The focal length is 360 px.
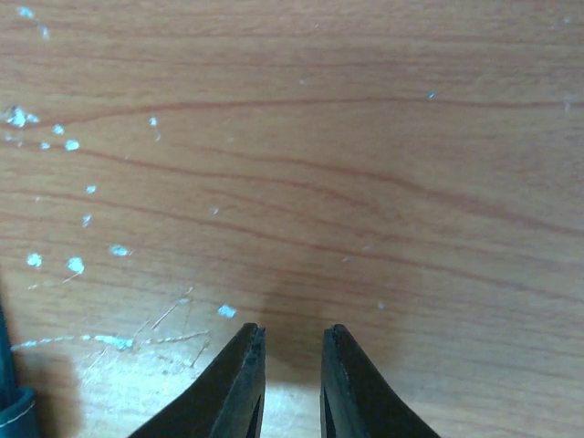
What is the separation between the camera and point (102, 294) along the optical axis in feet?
0.33

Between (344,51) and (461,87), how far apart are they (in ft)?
0.10

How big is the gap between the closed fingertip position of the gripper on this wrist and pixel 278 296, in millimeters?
12

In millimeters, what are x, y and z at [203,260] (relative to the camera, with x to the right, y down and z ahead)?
(-25, 12, 99)

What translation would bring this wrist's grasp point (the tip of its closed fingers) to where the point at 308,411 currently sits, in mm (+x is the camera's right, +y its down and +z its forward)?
(3, 23, 6)

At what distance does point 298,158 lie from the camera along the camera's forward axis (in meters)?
0.10

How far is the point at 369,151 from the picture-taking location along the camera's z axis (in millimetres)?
94

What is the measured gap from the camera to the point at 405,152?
0.305ft

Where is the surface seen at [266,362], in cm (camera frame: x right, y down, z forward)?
(-0.7, 4.1, 10.1)

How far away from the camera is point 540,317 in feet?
0.31

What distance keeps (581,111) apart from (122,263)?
0.13m

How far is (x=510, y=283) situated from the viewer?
95 millimetres

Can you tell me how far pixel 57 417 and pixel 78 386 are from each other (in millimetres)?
13

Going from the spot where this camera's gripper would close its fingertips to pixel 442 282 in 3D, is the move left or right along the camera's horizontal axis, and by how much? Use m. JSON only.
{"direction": "right", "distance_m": 0.039}

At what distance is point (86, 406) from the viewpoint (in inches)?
4.16

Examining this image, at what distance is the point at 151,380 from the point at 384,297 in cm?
7.2

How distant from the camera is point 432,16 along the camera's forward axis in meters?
0.09

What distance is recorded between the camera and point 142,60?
3.71 inches

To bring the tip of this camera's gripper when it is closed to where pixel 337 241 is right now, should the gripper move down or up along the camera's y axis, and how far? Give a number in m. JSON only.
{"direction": "up", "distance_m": 0.026}

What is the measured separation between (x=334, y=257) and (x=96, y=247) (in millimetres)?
67

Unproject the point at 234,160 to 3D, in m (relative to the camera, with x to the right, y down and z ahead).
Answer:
(-0.015, -0.015, 0.096)

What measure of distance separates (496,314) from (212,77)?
0.10 meters
